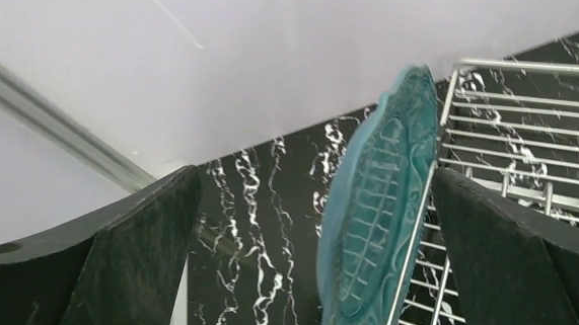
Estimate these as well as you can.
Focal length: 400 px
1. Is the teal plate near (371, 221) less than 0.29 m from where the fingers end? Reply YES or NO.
YES.
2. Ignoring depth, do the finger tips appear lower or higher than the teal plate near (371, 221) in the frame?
Higher.
